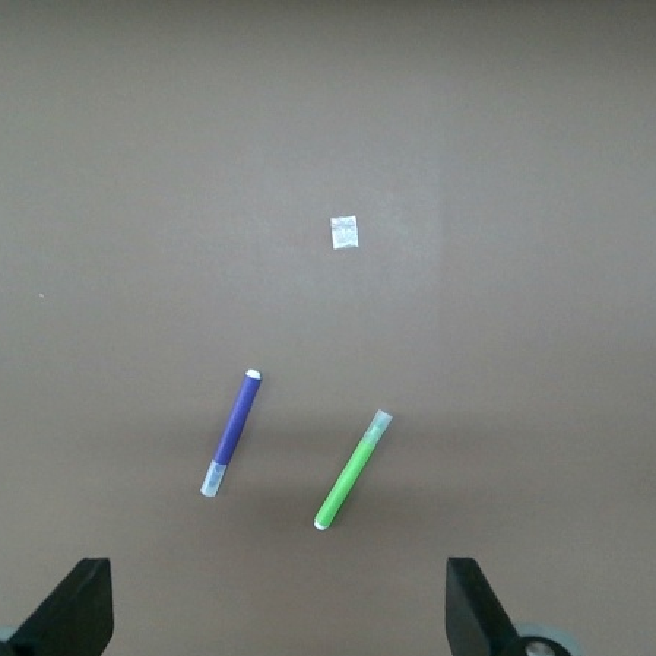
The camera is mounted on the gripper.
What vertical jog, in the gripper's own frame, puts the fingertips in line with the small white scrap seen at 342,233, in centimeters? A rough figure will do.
The gripper should go 15 cm up.

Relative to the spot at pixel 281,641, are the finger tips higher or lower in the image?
In the image, the finger tips appear higher than the spot at pixel 281,641.

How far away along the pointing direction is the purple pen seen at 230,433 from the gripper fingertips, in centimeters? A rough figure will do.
Roughly 38 cm ahead of the tips.

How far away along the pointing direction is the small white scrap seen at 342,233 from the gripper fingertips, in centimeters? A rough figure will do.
Roughly 38 cm ahead of the tips.

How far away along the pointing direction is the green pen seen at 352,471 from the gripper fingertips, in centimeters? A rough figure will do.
Roughly 37 cm ahead of the tips.

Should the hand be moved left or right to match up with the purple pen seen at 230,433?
From what I can see, left.

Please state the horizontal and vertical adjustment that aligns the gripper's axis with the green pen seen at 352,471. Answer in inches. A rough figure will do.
The in-plane displacement from the gripper axis to the green pen seen at 352,471 amounts to 2 in right and 3 in down.

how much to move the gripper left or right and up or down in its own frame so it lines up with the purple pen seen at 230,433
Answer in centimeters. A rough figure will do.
Move the gripper 7 cm left and 5 cm down.

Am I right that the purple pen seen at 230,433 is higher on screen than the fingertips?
Yes.

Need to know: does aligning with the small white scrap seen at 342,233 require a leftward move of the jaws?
No

